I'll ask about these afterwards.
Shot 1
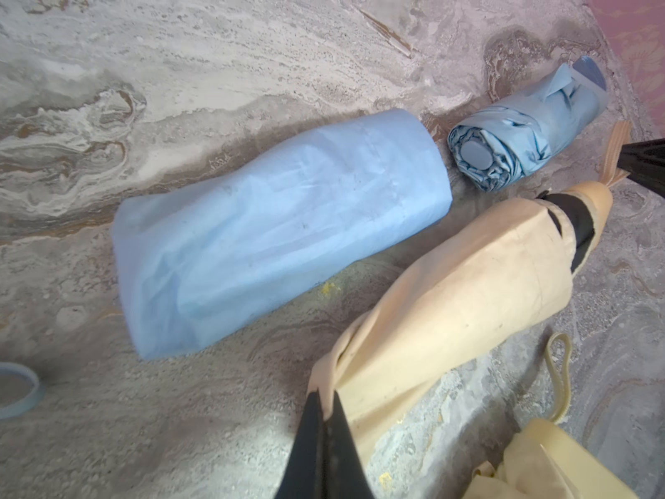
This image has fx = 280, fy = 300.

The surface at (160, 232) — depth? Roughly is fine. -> ~9 centimetres
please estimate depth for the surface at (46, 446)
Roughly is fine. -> ~11 centimetres
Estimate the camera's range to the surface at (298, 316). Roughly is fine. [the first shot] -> ~15 centimetres
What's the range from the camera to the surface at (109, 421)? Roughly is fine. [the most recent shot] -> ~12 centimetres
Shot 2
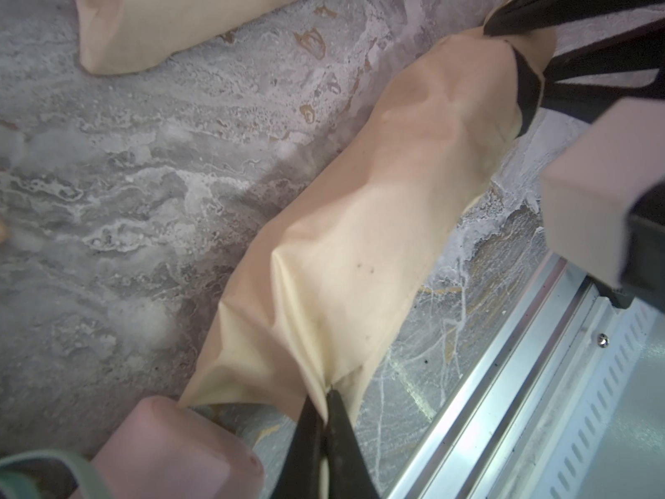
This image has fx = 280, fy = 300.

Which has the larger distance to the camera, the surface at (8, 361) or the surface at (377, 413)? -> The surface at (377, 413)
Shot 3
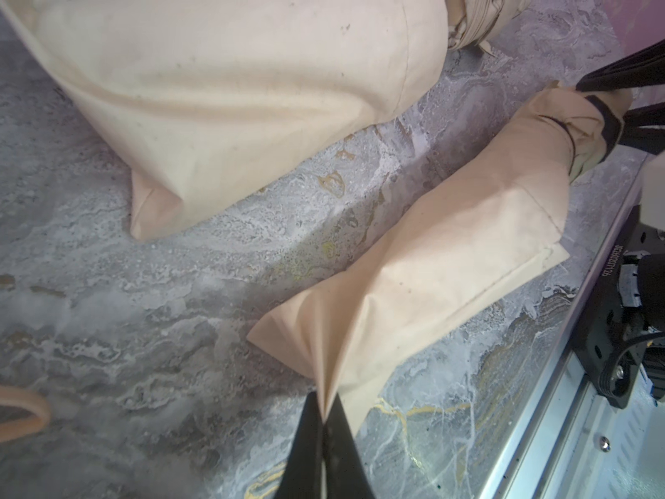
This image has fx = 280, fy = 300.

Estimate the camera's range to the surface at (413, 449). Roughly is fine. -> ~16 centimetres
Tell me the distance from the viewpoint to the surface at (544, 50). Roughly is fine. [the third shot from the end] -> ~29 centimetres
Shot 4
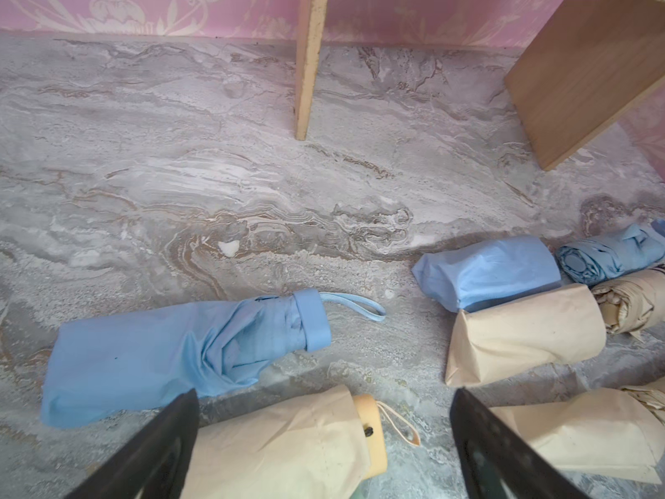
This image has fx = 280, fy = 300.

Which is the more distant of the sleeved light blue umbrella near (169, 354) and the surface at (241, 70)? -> The surface at (241, 70)
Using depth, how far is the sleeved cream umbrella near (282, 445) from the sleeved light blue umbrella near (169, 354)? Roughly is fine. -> ~10 centimetres
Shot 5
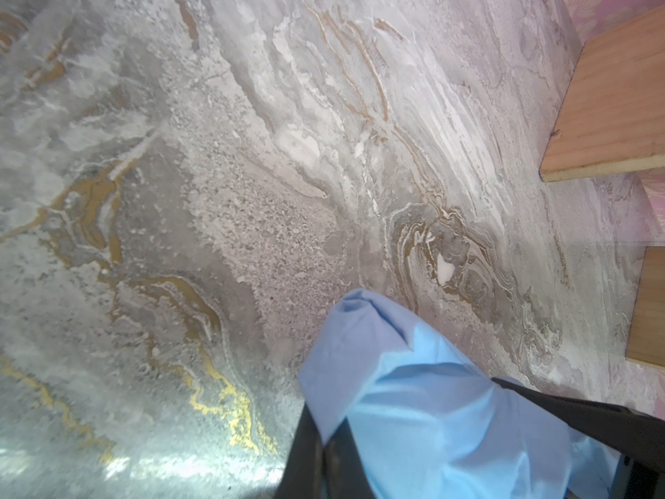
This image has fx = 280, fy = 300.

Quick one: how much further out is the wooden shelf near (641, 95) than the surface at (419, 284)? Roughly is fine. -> ~6 centimetres
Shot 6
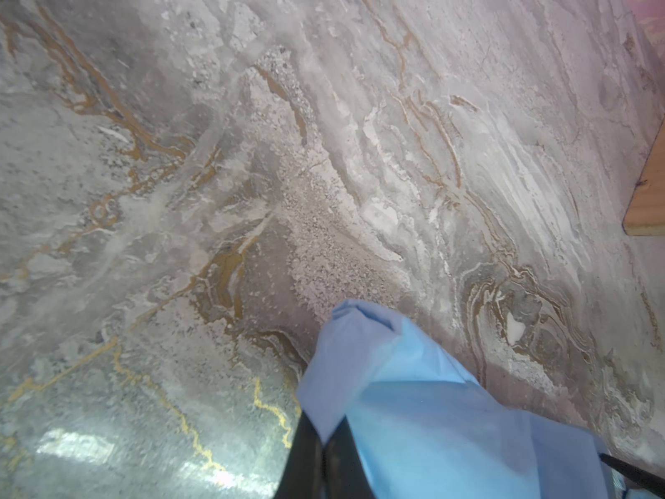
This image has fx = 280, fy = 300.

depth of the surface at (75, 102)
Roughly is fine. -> ~10 centimetres
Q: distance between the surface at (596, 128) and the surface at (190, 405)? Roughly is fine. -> ~35 centimetres
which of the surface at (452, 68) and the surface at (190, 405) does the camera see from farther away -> The surface at (452, 68)
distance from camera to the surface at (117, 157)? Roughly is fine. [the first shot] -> ~14 centimetres
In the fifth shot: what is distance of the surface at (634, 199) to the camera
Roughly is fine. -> ~46 centimetres
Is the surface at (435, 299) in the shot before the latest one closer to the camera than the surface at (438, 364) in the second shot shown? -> No
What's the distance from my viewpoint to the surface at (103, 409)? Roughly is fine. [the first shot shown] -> ~12 centimetres
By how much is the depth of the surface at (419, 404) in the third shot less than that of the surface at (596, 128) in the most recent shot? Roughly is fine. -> 8 centimetres
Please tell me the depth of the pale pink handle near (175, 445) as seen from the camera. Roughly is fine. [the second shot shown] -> ~8 centimetres
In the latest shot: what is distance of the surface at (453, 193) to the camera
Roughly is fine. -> ~18 centimetres
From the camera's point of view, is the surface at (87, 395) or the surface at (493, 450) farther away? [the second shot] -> The surface at (493, 450)
